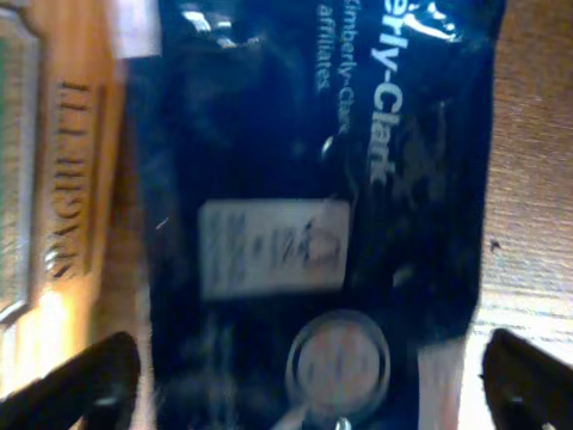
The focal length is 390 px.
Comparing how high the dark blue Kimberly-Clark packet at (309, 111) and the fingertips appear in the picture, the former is higher.
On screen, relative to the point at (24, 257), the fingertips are lower.
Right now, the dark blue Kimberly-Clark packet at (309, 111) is 0.061 m from the gripper tips.
